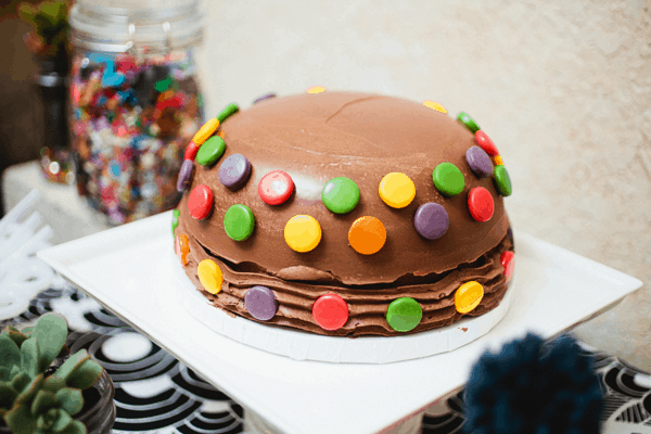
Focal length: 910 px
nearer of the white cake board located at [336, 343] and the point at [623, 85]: The white cake board located at [336, 343]
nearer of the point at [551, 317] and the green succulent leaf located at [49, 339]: The green succulent leaf located at [49, 339]
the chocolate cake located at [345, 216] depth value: 55.1 cm
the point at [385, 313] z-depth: 55.7 cm
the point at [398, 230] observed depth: 55.5 cm
